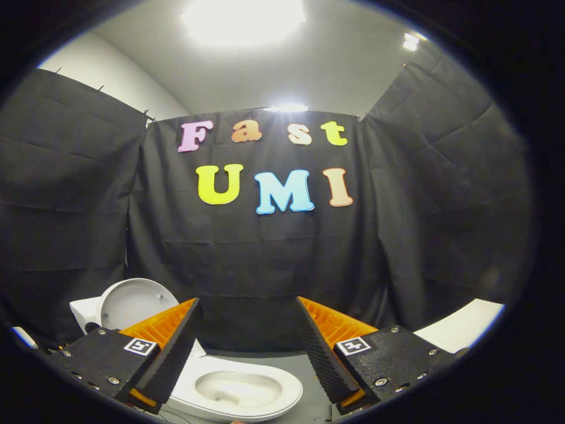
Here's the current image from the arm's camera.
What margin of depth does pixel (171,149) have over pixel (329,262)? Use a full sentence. Seen from the camera, pixel (171,149) lies further off than pixel (329,262) by about 20.7 cm.
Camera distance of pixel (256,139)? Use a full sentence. The distance from the camera to pixel (256,139) is 139.9 cm.
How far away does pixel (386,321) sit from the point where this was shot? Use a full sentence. The range from the camera to pixel (386,321) is 79.2 cm.
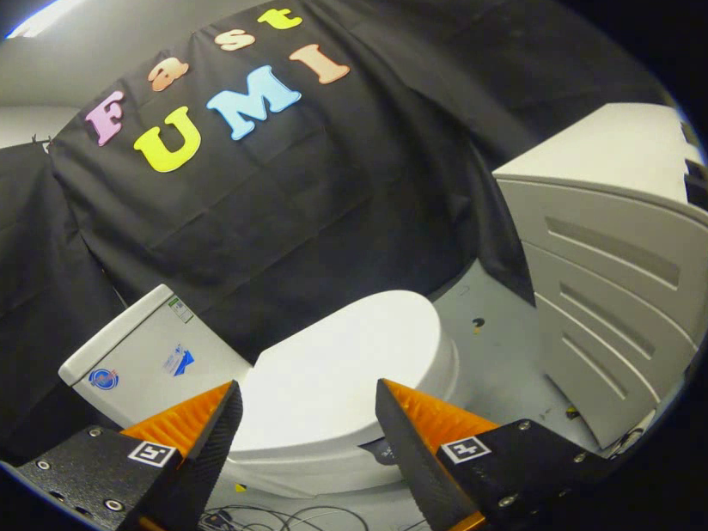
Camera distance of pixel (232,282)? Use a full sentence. The distance from the camera to pixel (232,282) is 109.5 cm.
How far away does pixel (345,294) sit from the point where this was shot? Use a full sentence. The range from the camera to pixel (345,294) is 115.3 cm.
